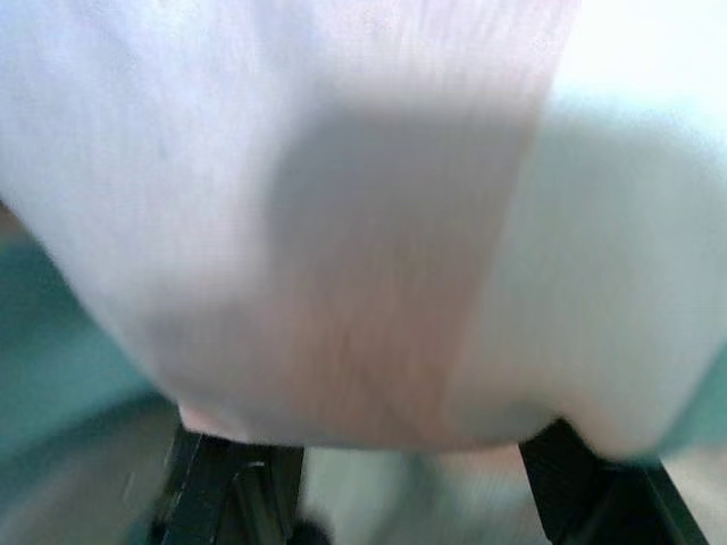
Give me the depth of the point at <273, 509>. Measure in cm. Round it. Tell me briefly.
8 cm from the camera.
Distance of the point at <414, 442> relative to the point at <273, 509> (cm)? Round it. Tell me briefly.
About 3 cm.
What's the distance from my viewpoint to the point at <567, 486> (cm)? Round it. Tell me briefly.
7 cm.
What's the camera's distance to the point at <220, 483> (cm)? Round it. Answer in a sentence.
I'd estimate 6 cm.
How far is the point at <310, 131> to the point at <236, 424> (cm)? Round it. Answer in a sentence.
My estimate is 4 cm.
Looking at this photo, what's the depth of the point at <414, 442> (cm)? Round it. Tell me briefly.
Looks like 6 cm.
Measure the point at <567, 486> to the point at <652, 519>, straight line. Measure in cm. Round it. Answer in a sentence.
That's roughly 1 cm.
